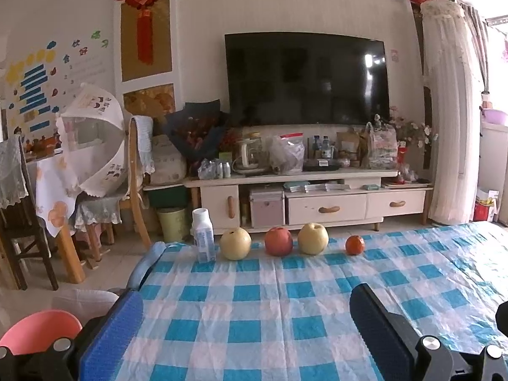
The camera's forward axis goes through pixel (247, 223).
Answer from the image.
Q: so where's the red apple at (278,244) relative to the camera? x, y, z please, in centimeters, axes x right, y down, z forward.
A: (8.3, 7.0, 64.1)
Q: The camera defines the axes x right, y down, z forward. What's the position of the white bottle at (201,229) relative to it in centimeters?
A: (-10.6, 3.1, 62.0)
